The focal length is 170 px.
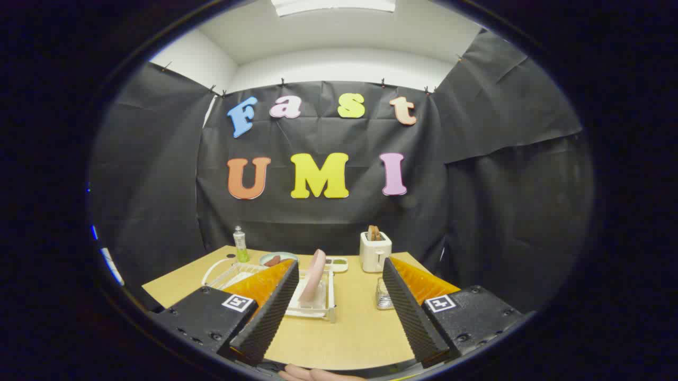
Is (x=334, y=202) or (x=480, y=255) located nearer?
(x=480, y=255)

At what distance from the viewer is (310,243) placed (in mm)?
995

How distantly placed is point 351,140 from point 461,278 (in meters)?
1.21

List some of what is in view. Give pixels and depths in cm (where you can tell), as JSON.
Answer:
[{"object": "green bottle", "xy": [241, 246], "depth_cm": 69.2}, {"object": "white toaster", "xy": [374, 253], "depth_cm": 67.5}, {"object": "white wire dish rack", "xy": [318, 307]}, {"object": "metal mesh basket", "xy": [382, 296]}]

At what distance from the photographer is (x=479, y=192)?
2.298 ft

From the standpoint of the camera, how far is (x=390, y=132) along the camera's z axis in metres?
1.04

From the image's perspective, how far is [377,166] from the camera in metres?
1.03

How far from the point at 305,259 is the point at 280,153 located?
72.7 cm

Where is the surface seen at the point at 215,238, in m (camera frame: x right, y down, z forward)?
(-0.899, 0.349, 0.901)

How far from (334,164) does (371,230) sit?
50.5 cm

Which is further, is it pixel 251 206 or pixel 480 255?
pixel 251 206

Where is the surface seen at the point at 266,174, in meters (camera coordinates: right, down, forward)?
(-0.476, -0.146, 0.974)

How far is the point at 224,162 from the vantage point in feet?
3.04

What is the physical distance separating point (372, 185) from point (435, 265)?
0.83 metres

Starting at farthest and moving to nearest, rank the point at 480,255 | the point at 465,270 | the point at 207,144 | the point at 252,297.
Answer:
1. the point at 207,144
2. the point at 465,270
3. the point at 480,255
4. the point at 252,297

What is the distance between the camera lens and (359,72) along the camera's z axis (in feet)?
3.44

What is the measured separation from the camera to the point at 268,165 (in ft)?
3.19

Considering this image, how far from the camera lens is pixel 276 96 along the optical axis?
96.9cm
